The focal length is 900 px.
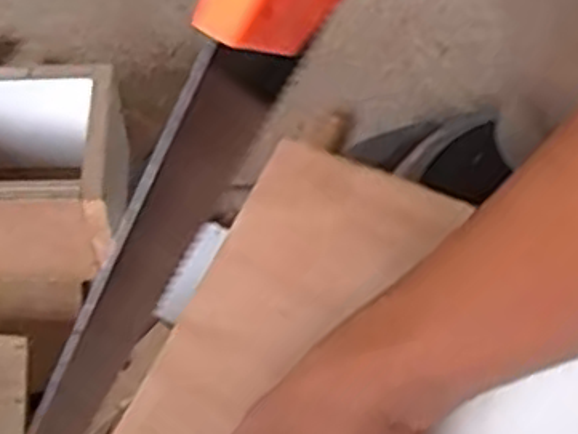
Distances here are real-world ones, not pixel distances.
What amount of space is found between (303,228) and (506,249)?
0.190 m

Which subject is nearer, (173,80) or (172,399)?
(172,399)

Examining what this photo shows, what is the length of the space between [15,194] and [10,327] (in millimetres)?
117

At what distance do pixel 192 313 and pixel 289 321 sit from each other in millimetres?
47

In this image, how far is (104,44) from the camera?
0.882 meters

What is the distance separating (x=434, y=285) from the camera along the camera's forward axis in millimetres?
294

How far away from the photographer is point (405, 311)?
0.995 ft

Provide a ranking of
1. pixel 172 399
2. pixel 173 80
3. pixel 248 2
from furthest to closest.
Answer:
pixel 173 80 > pixel 172 399 > pixel 248 2

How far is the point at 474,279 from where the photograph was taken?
277 millimetres

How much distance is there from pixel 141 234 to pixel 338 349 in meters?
0.466

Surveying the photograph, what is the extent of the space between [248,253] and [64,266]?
0.254 metres

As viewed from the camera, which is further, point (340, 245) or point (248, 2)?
point (340, 245)

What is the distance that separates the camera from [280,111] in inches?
33.22

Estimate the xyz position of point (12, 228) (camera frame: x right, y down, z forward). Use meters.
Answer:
(-0.192, 0.008, 0.610)

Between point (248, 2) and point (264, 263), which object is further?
point (264, 263)

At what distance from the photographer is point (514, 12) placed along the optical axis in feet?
1.873

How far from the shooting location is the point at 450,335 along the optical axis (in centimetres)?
28.6

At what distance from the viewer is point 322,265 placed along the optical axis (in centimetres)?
44.1

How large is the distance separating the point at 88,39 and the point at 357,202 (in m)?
0.517

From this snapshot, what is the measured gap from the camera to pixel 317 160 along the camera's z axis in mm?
461

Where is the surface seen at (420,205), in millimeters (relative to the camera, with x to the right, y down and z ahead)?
(62, -5, 443)

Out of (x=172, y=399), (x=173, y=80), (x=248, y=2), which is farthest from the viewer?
(x=173, y=80)

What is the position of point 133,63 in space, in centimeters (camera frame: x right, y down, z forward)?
(-15.0, -14.8, 86.7)
